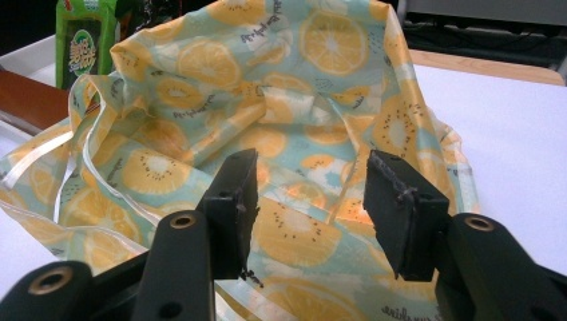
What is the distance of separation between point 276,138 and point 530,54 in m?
1.901

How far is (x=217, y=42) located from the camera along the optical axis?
0.770 feet

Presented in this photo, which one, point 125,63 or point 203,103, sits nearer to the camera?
point 125,63

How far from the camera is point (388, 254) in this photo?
0.284 ft

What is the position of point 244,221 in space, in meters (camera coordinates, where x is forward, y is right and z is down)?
(0.078, -0.010, 0.016)

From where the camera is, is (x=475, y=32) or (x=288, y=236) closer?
(x=288, y=236)

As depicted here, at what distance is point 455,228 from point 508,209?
0.197m

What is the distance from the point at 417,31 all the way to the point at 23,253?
2.132 metres

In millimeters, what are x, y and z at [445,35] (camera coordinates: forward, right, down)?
(1773, 1002, -766)

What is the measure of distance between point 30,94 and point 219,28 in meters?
0.212

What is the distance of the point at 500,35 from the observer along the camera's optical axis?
168.1cm

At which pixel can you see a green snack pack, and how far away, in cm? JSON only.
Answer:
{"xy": [83, 46], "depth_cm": 31.6}

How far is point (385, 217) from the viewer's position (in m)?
0.088

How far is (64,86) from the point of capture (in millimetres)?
341

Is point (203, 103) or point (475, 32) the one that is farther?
point (475, 32)

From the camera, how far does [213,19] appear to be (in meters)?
0.224

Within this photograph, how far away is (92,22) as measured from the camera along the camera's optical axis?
30.3cm

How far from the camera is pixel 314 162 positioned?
258 millimetres
